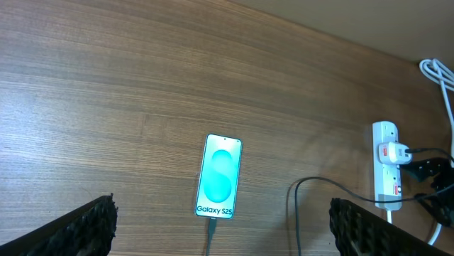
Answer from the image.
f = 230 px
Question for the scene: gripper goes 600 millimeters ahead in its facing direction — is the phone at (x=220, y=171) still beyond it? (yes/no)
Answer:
no
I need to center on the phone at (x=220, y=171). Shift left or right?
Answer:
left
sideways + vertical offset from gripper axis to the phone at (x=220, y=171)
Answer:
13 millimeters to the left, 185 millimeters down
